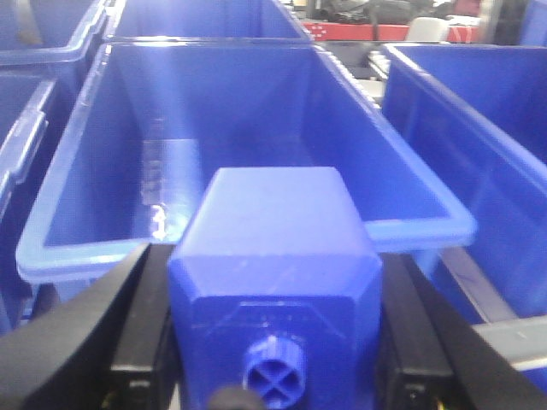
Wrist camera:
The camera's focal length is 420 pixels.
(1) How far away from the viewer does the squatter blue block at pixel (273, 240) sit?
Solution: 9.2 centimeters.
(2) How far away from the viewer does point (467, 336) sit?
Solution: 8.0 centimeters.
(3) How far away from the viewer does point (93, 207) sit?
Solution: 44.0 centimeters.
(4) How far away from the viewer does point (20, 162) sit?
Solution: 38.4 centimeters.
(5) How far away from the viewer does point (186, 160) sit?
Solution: 69.5 centimeters.
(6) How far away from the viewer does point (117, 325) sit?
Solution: 8.4 centimeters.
